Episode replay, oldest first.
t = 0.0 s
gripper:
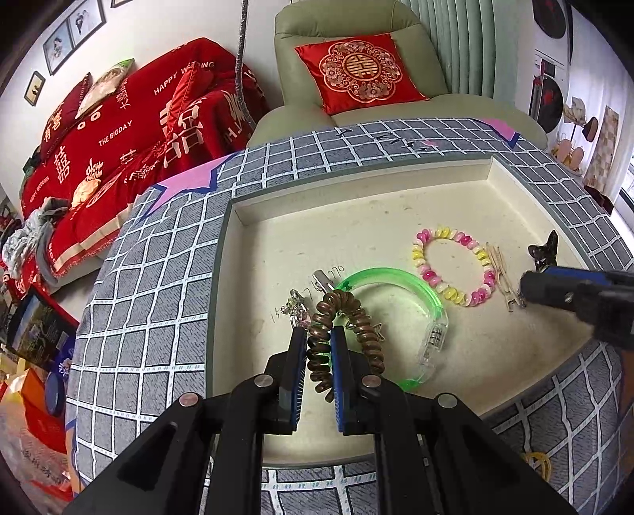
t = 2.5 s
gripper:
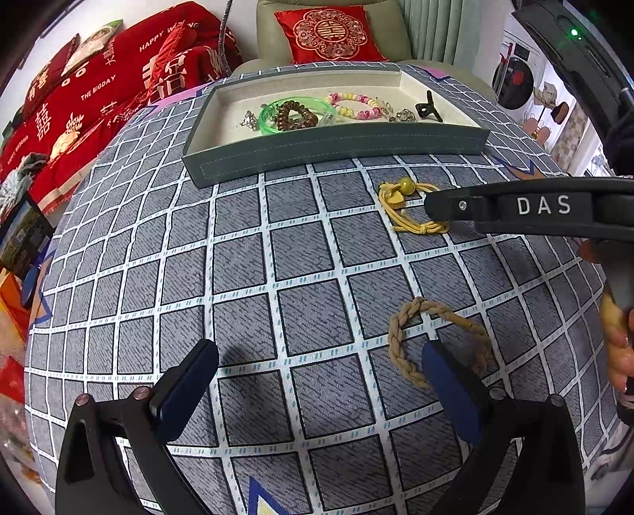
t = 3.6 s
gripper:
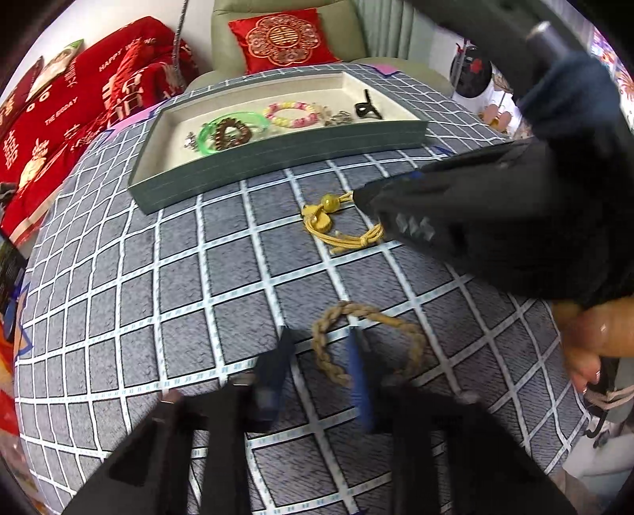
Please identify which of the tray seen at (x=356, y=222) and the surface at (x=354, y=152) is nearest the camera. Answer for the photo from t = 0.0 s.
the tray seen at (x=356, y=222)
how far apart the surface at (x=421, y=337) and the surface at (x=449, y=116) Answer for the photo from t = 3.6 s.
approximately 0.373 meters
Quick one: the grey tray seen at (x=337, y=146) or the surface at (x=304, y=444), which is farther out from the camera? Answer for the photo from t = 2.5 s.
the grey tray seen at (x=337, y=146)
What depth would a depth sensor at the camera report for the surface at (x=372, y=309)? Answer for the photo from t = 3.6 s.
approximately 0.133 meters
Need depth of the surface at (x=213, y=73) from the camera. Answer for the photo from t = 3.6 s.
approximately 0.601 meters
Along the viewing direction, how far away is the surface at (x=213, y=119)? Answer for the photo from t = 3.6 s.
approximately 0.263 meters
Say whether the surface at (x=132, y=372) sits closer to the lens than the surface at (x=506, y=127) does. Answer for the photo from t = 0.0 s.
yes
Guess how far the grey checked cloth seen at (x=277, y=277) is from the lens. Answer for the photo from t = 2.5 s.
approximately 0.138 meters
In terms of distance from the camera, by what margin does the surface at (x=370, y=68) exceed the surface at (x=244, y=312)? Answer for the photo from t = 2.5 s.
approximately 0.143 meters
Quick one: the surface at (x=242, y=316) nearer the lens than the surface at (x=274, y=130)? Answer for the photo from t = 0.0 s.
yes
